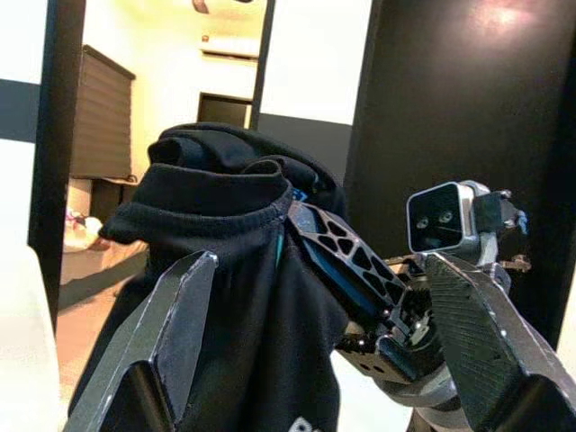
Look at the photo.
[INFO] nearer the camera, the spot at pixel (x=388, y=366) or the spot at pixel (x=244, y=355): spot at pixel (x=244, y=355)
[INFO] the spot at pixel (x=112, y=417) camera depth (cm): 6.3
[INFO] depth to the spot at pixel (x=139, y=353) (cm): 6.7
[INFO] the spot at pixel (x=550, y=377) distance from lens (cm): 6.3
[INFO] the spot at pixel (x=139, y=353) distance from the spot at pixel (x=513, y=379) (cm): 7.0
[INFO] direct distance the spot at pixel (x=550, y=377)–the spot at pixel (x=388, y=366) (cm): 9.1
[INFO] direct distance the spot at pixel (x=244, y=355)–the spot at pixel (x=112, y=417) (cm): 6.1
